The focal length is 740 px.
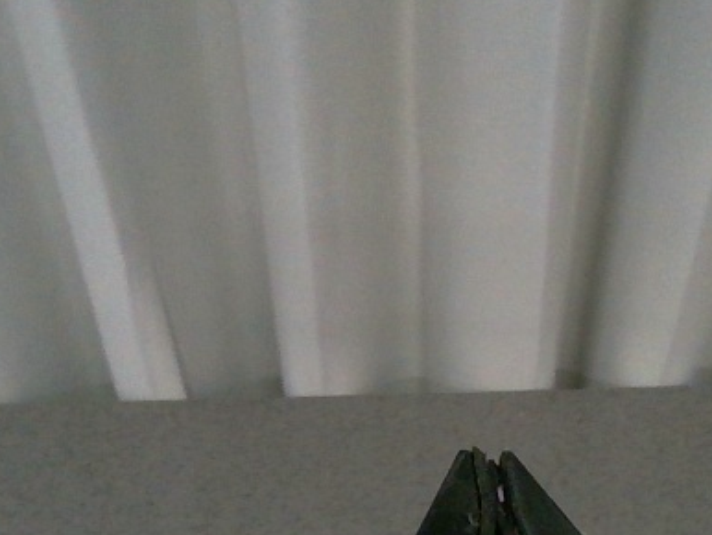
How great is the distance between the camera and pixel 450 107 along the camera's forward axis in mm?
522

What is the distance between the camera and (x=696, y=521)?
490mm

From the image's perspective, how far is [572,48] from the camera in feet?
1.576

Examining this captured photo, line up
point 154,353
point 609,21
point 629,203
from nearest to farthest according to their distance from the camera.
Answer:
point 609,21 < point 629,203 < point 154,353

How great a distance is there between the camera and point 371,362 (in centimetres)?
64.4

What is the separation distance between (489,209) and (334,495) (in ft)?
0.792

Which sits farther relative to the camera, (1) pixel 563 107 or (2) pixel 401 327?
(2) pixel 401 327

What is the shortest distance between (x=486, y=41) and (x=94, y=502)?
0.427 meters

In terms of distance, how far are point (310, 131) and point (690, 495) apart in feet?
1.239

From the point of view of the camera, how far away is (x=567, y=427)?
0.585 m

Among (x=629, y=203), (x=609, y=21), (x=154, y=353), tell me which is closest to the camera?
(x=609, y=21)

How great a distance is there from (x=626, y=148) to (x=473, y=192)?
118 millimetres

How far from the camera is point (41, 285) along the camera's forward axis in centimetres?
64.0

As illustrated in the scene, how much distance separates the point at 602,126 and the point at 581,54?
0.069 m

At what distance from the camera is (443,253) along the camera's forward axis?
1.912 feet

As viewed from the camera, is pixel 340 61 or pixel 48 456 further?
pixel 48 456

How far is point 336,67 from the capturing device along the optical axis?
0.502 metres

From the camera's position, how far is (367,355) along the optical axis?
639 millimetres

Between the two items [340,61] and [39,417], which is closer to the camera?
[340,61]

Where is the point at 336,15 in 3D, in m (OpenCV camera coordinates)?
(-0.012, -0.162, 0.486)

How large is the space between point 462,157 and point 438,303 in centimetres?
13.2

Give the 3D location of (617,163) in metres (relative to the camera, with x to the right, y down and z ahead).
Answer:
(0.197, -0.079, 0.546)

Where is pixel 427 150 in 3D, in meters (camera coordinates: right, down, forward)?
(0.053, -0.086, 0.545)
